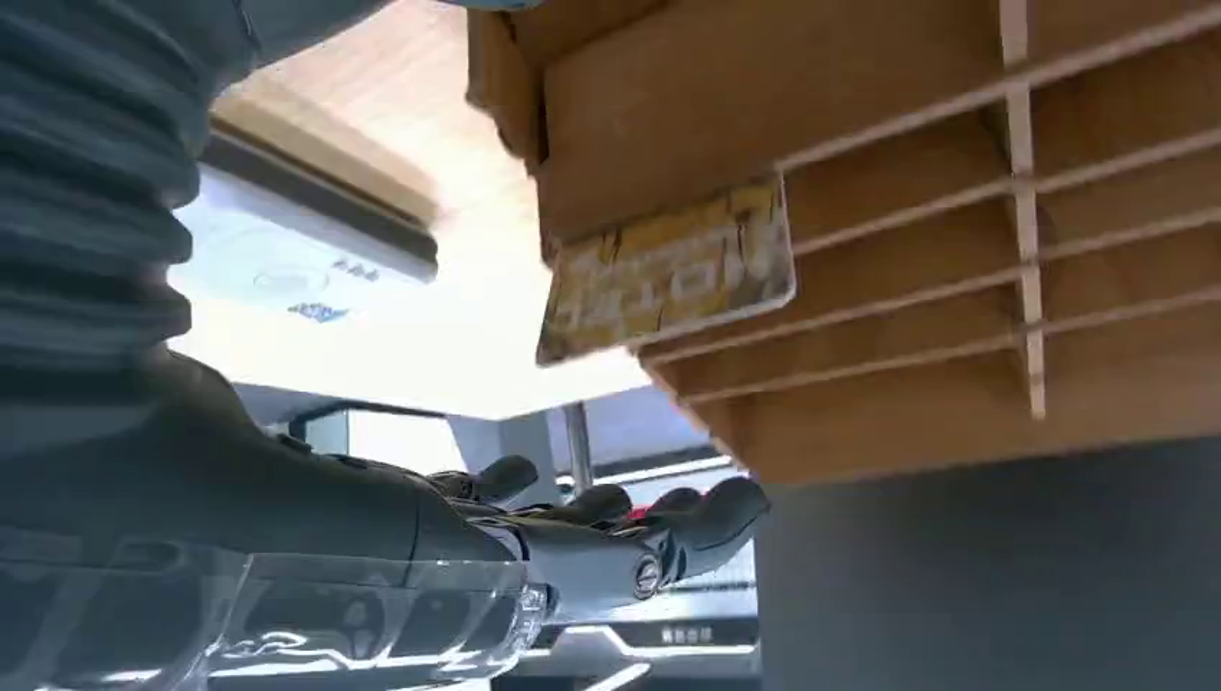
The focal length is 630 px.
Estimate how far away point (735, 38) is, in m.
0.144
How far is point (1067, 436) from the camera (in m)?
0.200
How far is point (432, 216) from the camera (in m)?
0.292
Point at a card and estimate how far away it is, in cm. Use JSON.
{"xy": [665, 271], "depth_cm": 12.8}
